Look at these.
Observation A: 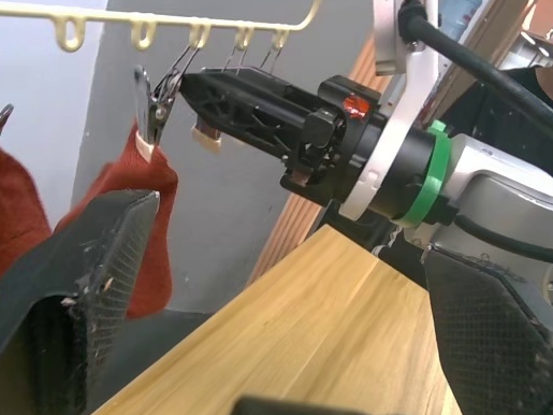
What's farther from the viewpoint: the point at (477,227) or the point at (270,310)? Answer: the point at (270,310)
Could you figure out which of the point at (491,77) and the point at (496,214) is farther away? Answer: the point at (496,214)
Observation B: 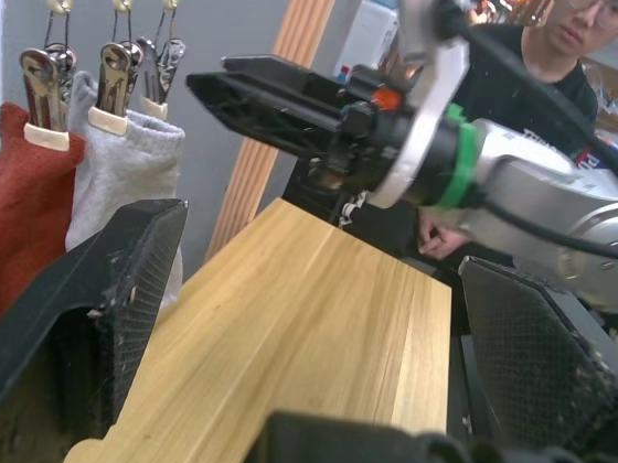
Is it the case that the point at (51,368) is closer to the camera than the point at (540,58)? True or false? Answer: true
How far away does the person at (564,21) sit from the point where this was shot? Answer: 838 mm
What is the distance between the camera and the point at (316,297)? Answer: 477 mm
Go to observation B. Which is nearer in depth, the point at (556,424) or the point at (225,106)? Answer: the point at (556,424)
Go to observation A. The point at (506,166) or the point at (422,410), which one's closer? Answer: the point at (506,166)
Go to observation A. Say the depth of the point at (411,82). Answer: 175 mm
